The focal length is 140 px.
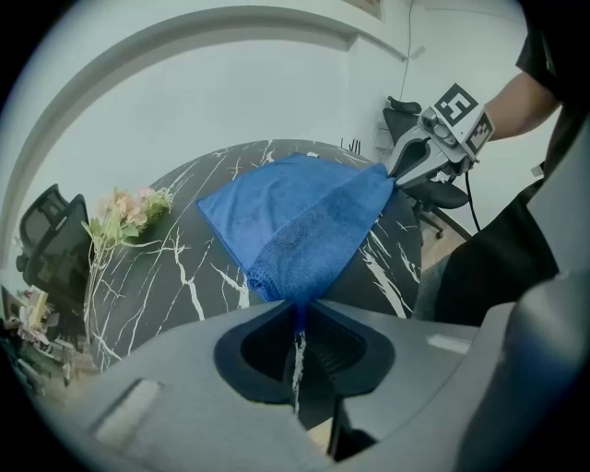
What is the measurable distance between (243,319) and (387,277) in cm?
13.3

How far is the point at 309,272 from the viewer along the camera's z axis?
12.6 cm

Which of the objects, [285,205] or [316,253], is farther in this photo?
[285,205]

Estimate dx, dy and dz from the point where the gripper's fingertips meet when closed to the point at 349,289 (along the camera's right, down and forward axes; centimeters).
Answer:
(4.1, -0.1, 0.8)

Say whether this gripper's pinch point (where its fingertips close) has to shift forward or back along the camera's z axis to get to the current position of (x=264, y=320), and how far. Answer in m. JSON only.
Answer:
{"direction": "back", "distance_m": 0.035}

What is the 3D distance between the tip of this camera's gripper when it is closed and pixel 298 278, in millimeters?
18

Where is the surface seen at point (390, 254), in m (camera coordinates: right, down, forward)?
(0.105, 0.025, 0.138)

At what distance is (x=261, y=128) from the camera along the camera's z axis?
76.4cm

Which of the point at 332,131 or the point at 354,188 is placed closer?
the point at 354,188

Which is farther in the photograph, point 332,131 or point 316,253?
point 332,131

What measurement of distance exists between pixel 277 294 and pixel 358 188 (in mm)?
187

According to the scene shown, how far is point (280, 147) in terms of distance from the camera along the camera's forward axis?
42.6 cm

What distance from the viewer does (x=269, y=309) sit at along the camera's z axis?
0.295 feet

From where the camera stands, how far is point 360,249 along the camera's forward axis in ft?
0.484

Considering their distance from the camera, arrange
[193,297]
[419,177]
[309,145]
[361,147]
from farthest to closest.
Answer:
[361,147] > [309,145] > [419,177] > [193,297]

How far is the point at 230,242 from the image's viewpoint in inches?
6.38

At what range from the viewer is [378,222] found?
6.73 inches

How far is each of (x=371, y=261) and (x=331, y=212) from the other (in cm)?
7.3

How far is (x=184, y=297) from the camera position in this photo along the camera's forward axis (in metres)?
0.116

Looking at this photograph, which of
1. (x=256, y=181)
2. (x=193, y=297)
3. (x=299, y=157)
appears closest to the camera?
(x=193, y=297)

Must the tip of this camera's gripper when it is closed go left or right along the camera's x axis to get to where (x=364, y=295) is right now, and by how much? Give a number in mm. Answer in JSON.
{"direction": "right", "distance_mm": 54}

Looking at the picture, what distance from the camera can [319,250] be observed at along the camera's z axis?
139mm

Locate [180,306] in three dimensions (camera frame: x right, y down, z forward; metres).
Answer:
(-0.121, 0.077, 0.109)

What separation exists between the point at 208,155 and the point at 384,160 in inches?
61.52

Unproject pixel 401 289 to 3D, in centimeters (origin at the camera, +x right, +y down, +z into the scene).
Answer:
(10.2, 5.5, 11.2)

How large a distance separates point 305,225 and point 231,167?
1.050ft

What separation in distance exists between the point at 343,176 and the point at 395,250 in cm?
17.1
